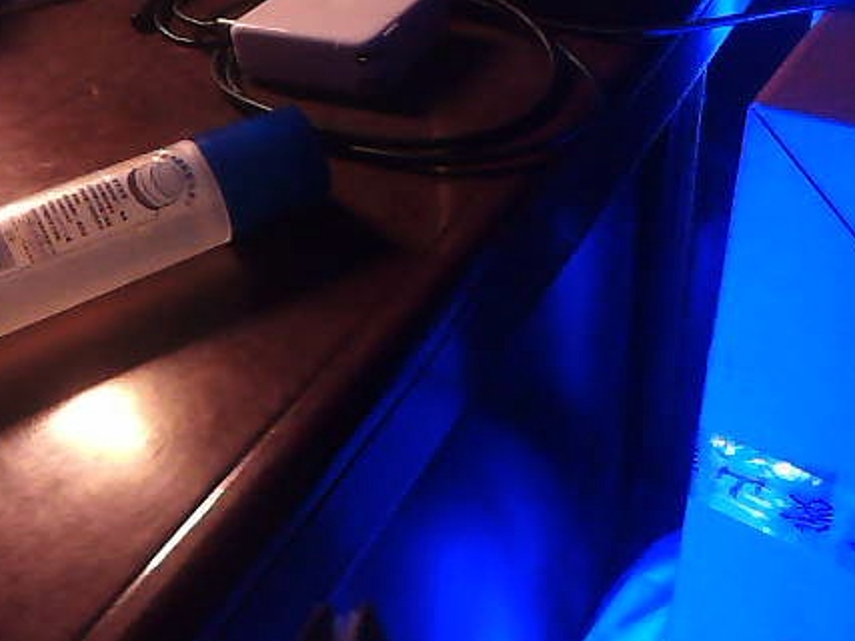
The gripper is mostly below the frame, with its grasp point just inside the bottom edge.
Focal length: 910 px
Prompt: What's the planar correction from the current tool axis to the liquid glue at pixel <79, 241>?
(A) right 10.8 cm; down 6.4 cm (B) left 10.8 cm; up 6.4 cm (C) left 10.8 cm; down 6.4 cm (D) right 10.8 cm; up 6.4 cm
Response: (C)

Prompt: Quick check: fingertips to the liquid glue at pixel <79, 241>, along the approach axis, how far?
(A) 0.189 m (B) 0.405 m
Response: (A)

